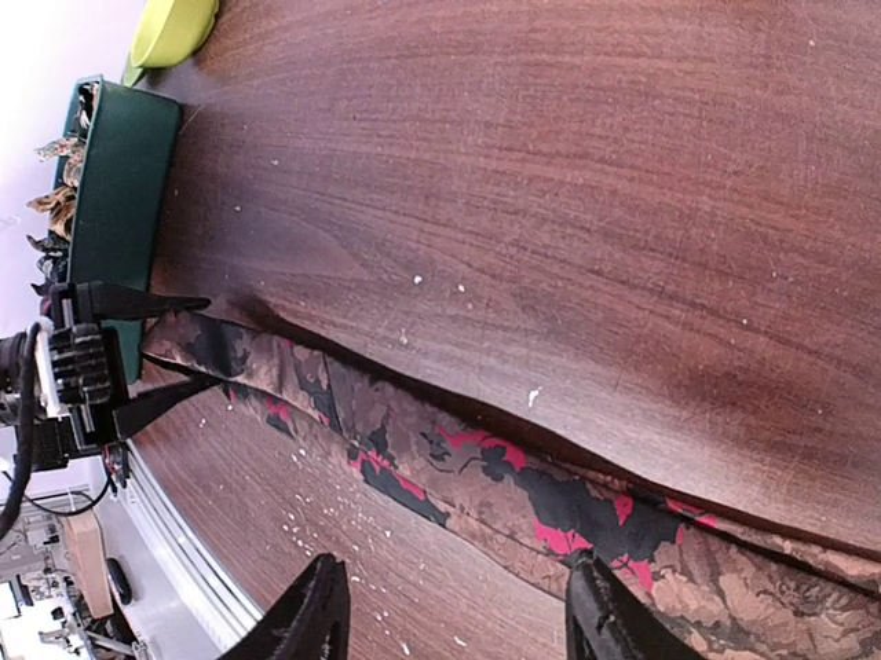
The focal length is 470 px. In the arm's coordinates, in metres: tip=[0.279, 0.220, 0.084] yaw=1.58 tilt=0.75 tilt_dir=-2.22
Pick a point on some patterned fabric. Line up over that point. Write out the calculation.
Patterned fabric: at (741, 591)
Where the gripper would land: (571, 492)
Offset right in the image ≈ 0.061 m
Offset up in the image ≈ -0.030 m
Image right, in the arm's axes = (cos(yaw), sin(yaw)) = (cos(1.58), sin(1.58)) = (-0.009, 1.000)
Image up, in the arm's axes = (-sin(yaw), cos(yaw)) = (-1.000, -0.009)
Move = offset right · image right + offset up · image up = 0.061 · (-0.009, 1.000) + (-0.030) · (-1.000, -0.009) = (0.029, 0.061) m
New position = tip + move = (0.279, 0.220) + (0.029, 0.061) = (0.308, 0.281) m
Distance to move = √(0.029² + 0.061²) = 0.068 m
Lined up before moving (within 0.02 m)? 0.068 ≥ 0.02, so no
